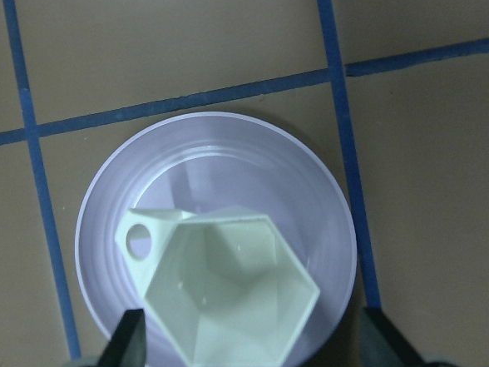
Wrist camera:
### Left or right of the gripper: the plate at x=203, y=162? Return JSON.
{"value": "left"}

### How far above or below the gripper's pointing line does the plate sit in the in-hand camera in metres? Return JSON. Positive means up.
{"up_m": 0.053}

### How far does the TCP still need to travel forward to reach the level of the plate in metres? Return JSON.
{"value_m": 0.150}

